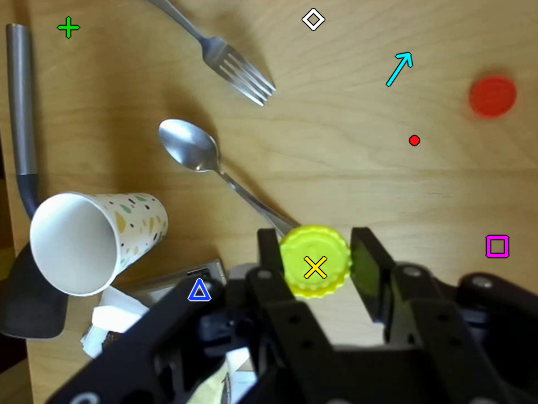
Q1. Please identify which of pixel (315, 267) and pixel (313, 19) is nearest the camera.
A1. pixel (315, 267)

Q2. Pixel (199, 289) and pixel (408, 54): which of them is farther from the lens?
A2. pixel (408, 54)

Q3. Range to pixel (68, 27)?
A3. roughly 16.6 in

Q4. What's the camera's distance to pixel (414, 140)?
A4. roughly 14.1 in

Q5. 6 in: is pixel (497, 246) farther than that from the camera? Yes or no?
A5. yes

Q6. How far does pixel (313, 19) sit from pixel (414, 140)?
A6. roughly 5.4 in

